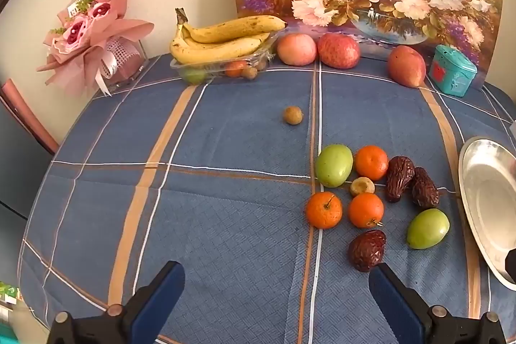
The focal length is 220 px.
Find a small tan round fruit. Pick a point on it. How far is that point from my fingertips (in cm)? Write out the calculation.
Where the fingertips would meet: pixel (274, 255), depth ≈ 13.1 cm
Small tan round fruit: pixel (362, 186), depth ≈ 21.8 cm
Forward = object depth − fingertip depth = 21.8 − 13.1 = 8.7 cm
Right of the fingertips ≈ 9.2 cm
Down from the fingertips ≈ -4.6 cm
Total distance = √(forward² + right² + down²) = √(8.7² + 9.2² + (-4.6)²) = 13.5 cm
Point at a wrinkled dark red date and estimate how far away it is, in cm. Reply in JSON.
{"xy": [367, 250], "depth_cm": 17.8}
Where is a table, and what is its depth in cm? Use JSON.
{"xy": [235, 218], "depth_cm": 23.3}
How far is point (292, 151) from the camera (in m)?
0.27
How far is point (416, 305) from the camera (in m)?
0.06
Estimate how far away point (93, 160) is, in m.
0.31
